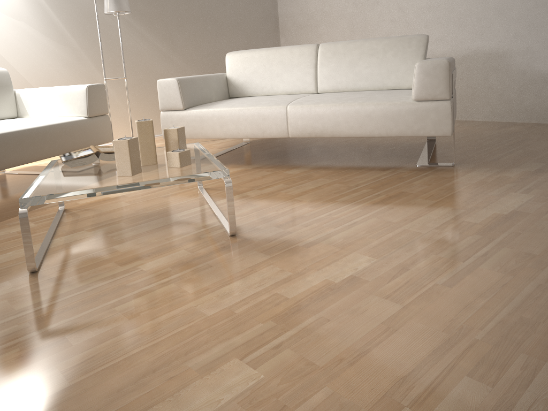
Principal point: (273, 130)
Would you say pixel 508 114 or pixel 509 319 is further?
pixel 508 114

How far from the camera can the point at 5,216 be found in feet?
7.31

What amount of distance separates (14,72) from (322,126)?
2639mm

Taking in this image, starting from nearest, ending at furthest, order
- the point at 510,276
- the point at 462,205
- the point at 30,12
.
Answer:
the point at 510,276, the point at 462,205, the point at 30,12

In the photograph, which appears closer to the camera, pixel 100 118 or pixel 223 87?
pixel 100 118

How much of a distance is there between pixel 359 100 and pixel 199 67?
107 inches

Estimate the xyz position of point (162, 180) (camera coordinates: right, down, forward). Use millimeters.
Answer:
(-392, 175, 1654)

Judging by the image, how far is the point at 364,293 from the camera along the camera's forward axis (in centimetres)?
124

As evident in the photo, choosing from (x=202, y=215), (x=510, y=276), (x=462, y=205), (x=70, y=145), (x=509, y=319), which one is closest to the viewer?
(x=509, y=319)

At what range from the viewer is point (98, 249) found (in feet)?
5.60

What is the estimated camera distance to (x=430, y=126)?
2402 mm

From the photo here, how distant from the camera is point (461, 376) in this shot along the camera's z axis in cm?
90

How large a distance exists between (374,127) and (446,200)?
65 cm

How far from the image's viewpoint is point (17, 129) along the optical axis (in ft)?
8.18

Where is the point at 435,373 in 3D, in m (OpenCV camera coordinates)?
(0.32, 0.47, 0.91)

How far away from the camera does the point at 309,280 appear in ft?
4.41

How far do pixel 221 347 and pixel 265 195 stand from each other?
1217 millimetres

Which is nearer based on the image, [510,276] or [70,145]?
[510,276]

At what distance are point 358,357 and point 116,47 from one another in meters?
3.90

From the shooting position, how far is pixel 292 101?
2.79 m

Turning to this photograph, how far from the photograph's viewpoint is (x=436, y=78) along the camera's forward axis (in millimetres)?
2352

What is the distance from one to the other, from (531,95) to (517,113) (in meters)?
0.18

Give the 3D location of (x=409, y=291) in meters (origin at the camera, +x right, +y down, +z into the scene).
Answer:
(0.36, 0.42, 1.23)
